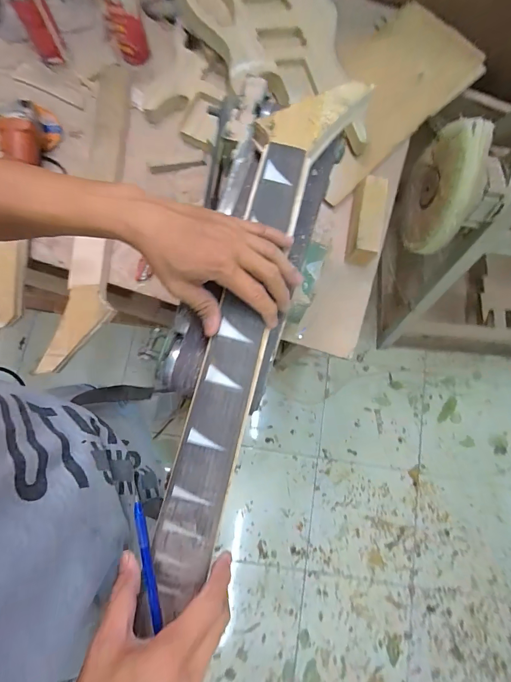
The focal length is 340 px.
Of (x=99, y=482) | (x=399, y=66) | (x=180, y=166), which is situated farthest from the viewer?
(x=399, y=66)

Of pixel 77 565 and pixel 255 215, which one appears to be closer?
pixel 77 565

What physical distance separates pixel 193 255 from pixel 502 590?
1634 mm

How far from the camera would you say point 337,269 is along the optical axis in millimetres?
724

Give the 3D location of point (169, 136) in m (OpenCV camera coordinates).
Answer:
(-0.190, -0.449, 0.740)

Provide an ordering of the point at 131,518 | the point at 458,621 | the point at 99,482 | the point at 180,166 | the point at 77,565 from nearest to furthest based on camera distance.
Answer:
the point at 77,565 → the point at 99,482 → the point at 131,518 → the point at 180,166 → the point at 458,621

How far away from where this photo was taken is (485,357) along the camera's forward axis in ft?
4.508

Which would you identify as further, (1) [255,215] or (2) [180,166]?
(2) [180,166]

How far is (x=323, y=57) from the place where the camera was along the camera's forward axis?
2.356 feet

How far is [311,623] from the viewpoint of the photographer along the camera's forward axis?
3.934 feet

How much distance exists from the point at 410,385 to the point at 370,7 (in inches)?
46.86

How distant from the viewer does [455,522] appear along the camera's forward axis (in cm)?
127.0

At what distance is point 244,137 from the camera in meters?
0.436

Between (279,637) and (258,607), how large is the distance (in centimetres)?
11.9

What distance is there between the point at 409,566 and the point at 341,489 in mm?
357

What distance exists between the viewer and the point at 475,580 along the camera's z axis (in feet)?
4.024

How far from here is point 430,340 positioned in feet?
4.445

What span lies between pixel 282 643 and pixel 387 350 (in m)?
1.140

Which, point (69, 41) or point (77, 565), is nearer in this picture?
point (77, 565)

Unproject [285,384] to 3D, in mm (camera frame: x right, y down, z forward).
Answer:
(124, 178, 1373)

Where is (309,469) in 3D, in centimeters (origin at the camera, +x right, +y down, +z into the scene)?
(21.0, 49.4, 130.0)

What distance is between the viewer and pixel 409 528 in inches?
49.87

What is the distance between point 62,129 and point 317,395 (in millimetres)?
1132
